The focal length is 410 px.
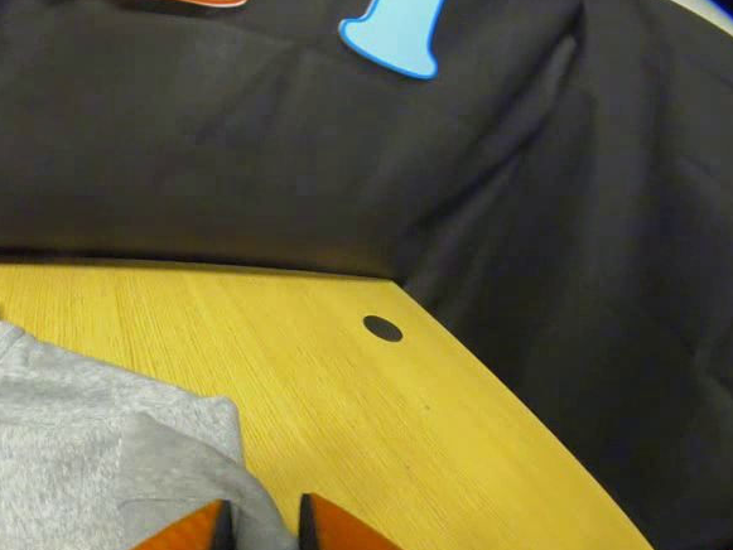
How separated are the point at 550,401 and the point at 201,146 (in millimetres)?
655

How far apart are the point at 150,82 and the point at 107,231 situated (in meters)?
0.16

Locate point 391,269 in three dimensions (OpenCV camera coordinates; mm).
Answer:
(38, -10, 604)

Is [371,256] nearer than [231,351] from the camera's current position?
No

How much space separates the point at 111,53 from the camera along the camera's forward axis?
0.760 feet

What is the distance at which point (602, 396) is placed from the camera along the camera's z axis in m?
0.56

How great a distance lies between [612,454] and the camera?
1.747 ft

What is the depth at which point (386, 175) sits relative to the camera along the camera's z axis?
48.3cm

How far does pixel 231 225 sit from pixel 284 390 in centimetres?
20.5

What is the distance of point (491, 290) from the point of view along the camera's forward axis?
681 mm

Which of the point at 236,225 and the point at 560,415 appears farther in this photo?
the point at 560,415

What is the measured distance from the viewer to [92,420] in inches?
6.72

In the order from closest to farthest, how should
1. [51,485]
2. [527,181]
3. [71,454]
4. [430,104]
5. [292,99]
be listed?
[51,485], [71,454], [292,99], [430,104], [527,181]

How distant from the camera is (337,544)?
0.291ft

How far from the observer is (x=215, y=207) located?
374 millimetres

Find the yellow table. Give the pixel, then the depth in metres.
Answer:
(428, 440), 0.320 metres

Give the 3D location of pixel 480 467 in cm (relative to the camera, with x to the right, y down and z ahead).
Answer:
(11.2, 18.9, 31.9)

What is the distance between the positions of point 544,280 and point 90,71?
668 mm
